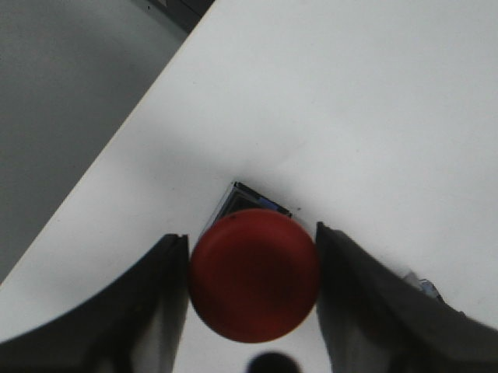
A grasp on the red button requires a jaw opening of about 1.5 inches.
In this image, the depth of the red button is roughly 4.2 inches.
